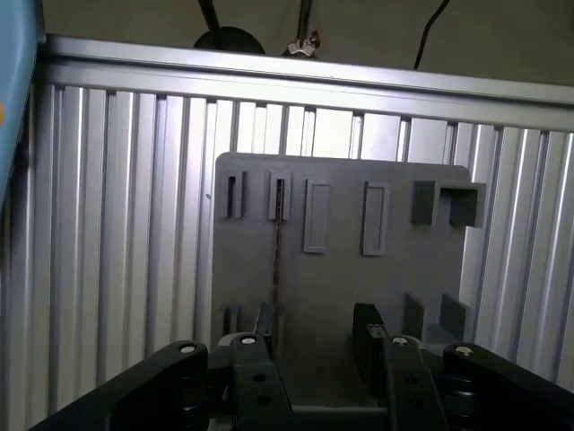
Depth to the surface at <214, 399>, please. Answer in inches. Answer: 4.1 in or so.
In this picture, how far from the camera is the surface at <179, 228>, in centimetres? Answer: Depth: 29.1 cm.
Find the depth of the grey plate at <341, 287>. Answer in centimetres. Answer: It's roughly 29.1 cm from the lens.
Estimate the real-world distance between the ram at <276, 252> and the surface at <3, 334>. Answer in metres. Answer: About 0.240 m.
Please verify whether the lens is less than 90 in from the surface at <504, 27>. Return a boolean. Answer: true
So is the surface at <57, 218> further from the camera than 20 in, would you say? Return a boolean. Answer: false
